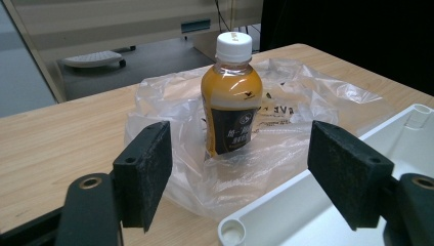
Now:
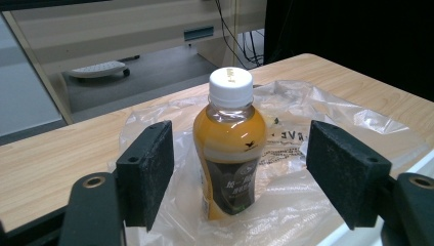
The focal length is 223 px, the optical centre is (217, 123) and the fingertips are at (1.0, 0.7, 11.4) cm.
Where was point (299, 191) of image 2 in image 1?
[288, 132]
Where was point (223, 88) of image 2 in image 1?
[228, 44]
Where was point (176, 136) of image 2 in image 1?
[182, 102]
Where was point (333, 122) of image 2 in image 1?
[320, 97]
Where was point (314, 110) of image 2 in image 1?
[303, 87]
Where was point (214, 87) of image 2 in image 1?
[221, 44]
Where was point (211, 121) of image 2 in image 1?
[217, 74]
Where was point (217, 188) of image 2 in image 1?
[219, 136]
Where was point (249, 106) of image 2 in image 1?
[248, 64]
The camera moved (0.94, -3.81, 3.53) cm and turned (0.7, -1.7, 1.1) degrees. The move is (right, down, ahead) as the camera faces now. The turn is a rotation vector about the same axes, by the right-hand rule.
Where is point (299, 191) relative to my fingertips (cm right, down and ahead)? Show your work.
Same point in image 1: (288, 132)
Lens distortion: small
Without the rotation = (288, 132) rotated by (-0.7, 1.7, -1.1) degrees = (296, 133)
Disparity in y = 133 - 191 = -58 px
Pixels from centre = 133 - 123 = 10 px
Depth = (focal length × move down - pixels from centre × move ahead) / disparity = (223 × (-3.81) - 10 × 3.53) / (-58) = (-849.63 - 35.3) / (-58) = -884.93 / (-58) = 15.3 cm
Right of the camera = (x - centre x) × depth / focal length = (299 - 217) × 15.3 / 223 = 5.6 cm
Down from the camera = (y - centre y) × depth / focal length = (191 - 123) × 15.3 / 223 = 4.7 cm
From the fingertips = (right, down, depth) - fingertips = (5.6, 4.7, 15.3) - (1.0, 0.7, 11.4) = (4.6, 4.0, 3.9) cm
If I closed now, would that point be between the fingertips? no
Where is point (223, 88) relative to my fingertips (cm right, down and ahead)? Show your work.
Same point in image 1: (228, 44)
Lens distortion: small
Without the rotation = (228, 44) rotated by (-0.7, 1.7, -1.1) degrees = (233, 47)
Disparity in y = 47 - 88 = -41 px
Pixels from centre = 47 - 123 = -76 px
Depth = (focal length × move down - pixels from centre × move ahead) / disparity = (223 × (-3.81) - (-76) × 3.53) / (-41) = (-849.63 - (-268.28)) / (-41) = -581.35 / (-41) = 14.2 cm
Right of the camera = (x - centre x) × depth / focal length = (223 - 217) × 14.2 / 223 = 0.4 cm
Down from the camera = (y - centre y) × depth / focal length = (88 - 123) × 14.2 / 223 = -2.2 cm
From the fingertips = (right, down, depth) - fingertips = (0.4, -2.2, 14.2) - (1.0, 0.7, 11.4) = (-0.6, -2.9, 2.8) cm
If I closed now, would that point be between the fingertips? no
